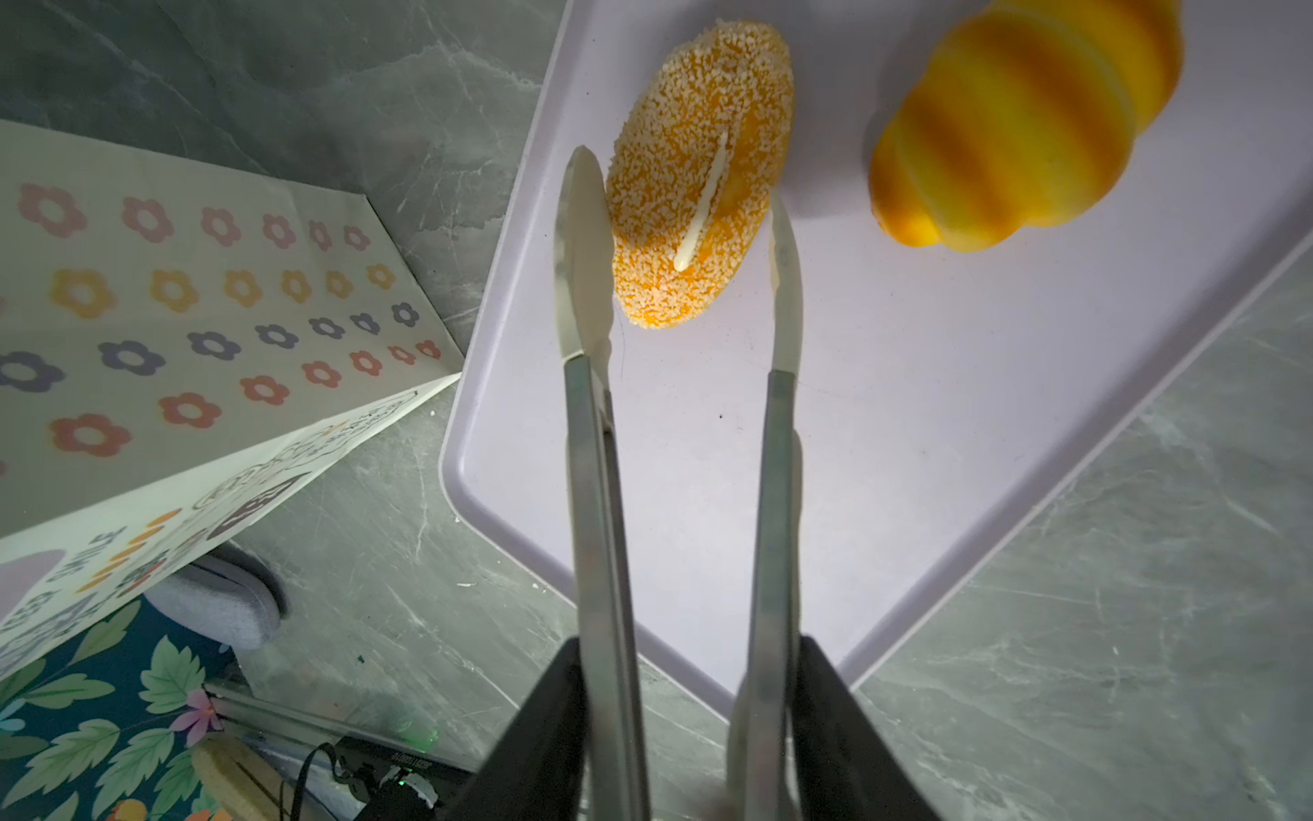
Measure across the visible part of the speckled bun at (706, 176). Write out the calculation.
Real size ≈ 5.5 cm
Edge pixels: (614, 143), (768, 199)
Size in the image = √((768 - 614)² + (199 - 143)²) = 164 px
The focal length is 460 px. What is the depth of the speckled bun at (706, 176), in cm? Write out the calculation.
Distance from the camera = focal length × real size / size in the image = 460 × 5.5 / 164 = 15.4 cm
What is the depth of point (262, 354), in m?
0.173
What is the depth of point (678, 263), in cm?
15.7
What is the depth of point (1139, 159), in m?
0.159
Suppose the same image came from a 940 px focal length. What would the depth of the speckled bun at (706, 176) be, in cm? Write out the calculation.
Distance from the camera = focal length × real size / size in the image = 940 × 5.5 / 164 = 31.5 cm
